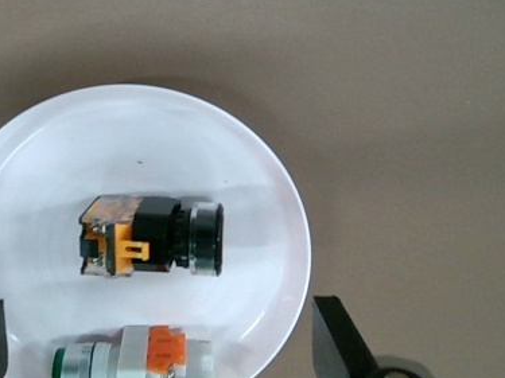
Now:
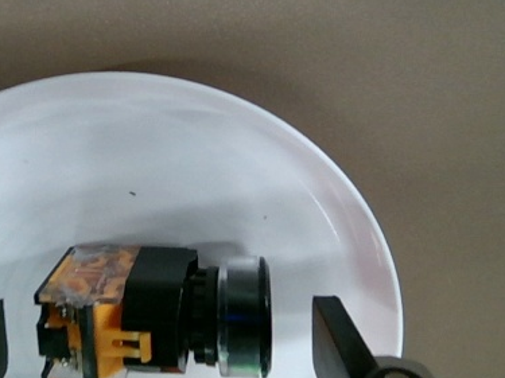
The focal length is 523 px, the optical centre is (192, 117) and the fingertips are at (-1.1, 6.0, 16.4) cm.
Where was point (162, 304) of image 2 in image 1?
[156, 226]
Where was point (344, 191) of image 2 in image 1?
[273, 164]
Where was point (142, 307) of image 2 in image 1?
[144, 228]
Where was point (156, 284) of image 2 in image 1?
[153, 215]
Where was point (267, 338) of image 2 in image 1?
[219, 250]
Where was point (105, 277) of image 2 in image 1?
[121, 211]
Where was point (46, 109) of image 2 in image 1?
[84, 107]
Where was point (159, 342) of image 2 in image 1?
[153, 250]
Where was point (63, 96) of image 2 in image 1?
[95, 99]
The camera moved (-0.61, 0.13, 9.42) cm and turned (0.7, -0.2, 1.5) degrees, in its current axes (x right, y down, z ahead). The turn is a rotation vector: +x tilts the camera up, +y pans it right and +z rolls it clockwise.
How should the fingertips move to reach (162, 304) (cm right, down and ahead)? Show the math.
Match in image 1: (156, 226)
Lens distortion: small
Without the rotation = (156, 226) rotated by (-0.7, 0.2, -1.5) degrees = (161, 234)
Disparity in y = 234 - 304 = -70 px
Pixels from centre = 234 - 117 = 117 px
Depth = (focal length · move down - pixels from centre · move ahead) / disparity = (523 · 0.13 - 117 · 9.42) / (-70) = (67.99 - 1102.14) / (-70) = -1034.15 / (-70) = 14.8 cm
Right of the camera = (x - centre x) · depth / focal length = (162 - 192) · 14.8 / 523 = -0.8 cm
Down from the camera = (y - centre y) · depth / focal length = (304 - 117) · 14.8 / 523 = 5.3 cm
From the fingertips = (right, down, depth) - fingertips = (-0.8, 5.3, 14.8) - (-1.1, 6.0, 16.4) = (0.3, -0.7, -1.6) cm
Would the fingertips close on that exact spot? yes
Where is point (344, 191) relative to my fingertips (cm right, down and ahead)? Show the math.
Match in image 1: (273, 164)
Lens distortion: small
Without the rotation = (273, 164) rotated by (-0.7, 0.2, -1.5) degrees = (276, 168)
Disparity in x = 276 - 344 = -68 px
Pixels from centre = 276 - 192 = 84 px
Depth = (focal length · move right - pixels from centre · move ahead) / disparity = (523 · (-0.61) - 84 · 9.42) / (-68) = (-319.03 - 791.28) / (-68) = -1110.31 / (-68) = 16.3 cm
Right of the camera = (x - centre x) · depth / focal length = (344 - 192) · 16.3 / 523 = 4.7 cm
Down from the camera = (y - centre y) · depth / focal length = (191 - 117) · 16.3 / 523 = 2.3 cm
From the fingertips = (right, down, depth) - fingertips = (4.7, 2.3, 16.3) - (-1.1, 6.0, 16.4) = (5.8, -3.7, -0.1) cm
Would the fingertips close on that exact spot? no
